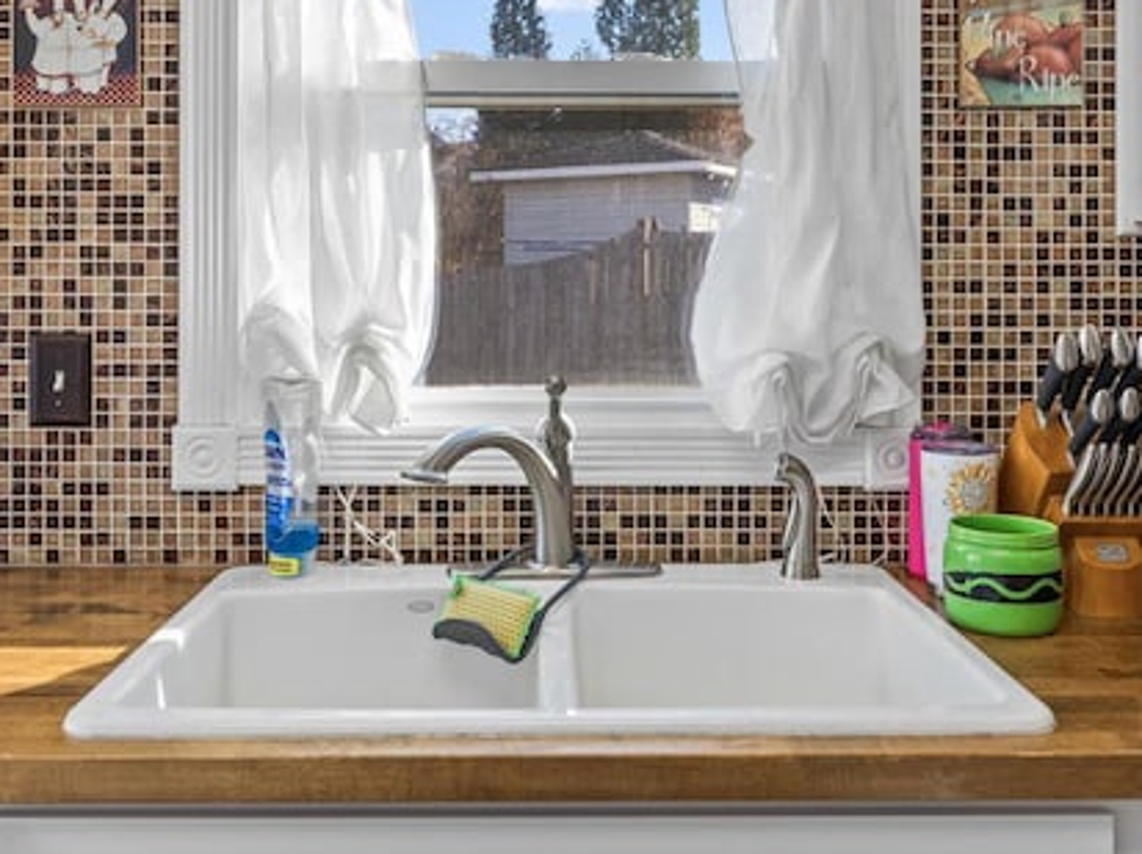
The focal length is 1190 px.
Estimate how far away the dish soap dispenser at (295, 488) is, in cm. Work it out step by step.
Edge pixels: (291, 375), (291, 577)
Real span ~ 27.9 cm
Span in pixels = 577 - 375 = 202 px
Depth = focal length * real span / span in pixels = 1190 * 27.9 / 202 = 164.4 cm
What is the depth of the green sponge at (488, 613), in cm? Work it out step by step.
Edge pixels: (442, 601), (533, 632)
Real span ~ 11.8 cm
Span in pixels = sqrt((533 - 442)**2 + (632 - 601)**2) = 96 px
Depth = focal length * real span / span in pixels = 1190 * 11.8 / 96 = 146.3 cm
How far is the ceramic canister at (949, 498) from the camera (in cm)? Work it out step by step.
Edge pixels: (934, 444), (938, 589)
Real span ~ 19.6 cm
Span in pixels = sqrt((938 - 934)**2 + (589 - 444)**2) = 145 px
Depth = focal length * real span / span in pixels = 1190 * 19.6 / 145 = 160.9 cm
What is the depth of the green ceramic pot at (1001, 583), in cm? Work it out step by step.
Edge pixels: (941, 575), (1064, 575)
Real span ~ 14.5 cm
Span in pixels = 1064 - 941 = 123 px
Depth = focal length * real span / span in pixels = 1190 * 14.5 / 123 = 140.3 cm
